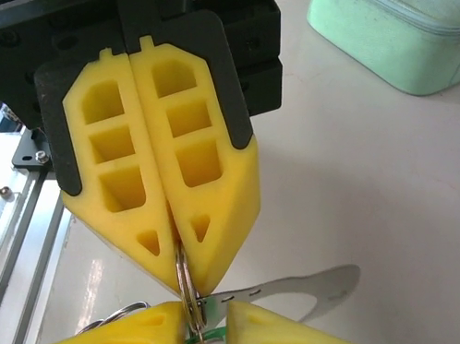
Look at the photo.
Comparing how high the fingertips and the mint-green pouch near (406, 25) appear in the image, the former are lower.
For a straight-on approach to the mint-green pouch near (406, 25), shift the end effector 21.6 cm to the right and 5.7 cm up.
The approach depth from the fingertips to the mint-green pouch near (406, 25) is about 35.8 cm.
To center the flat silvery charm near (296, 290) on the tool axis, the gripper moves 7.5 cm to the right and 13.7 cm down.
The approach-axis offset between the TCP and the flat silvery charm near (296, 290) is 16.3 cm.
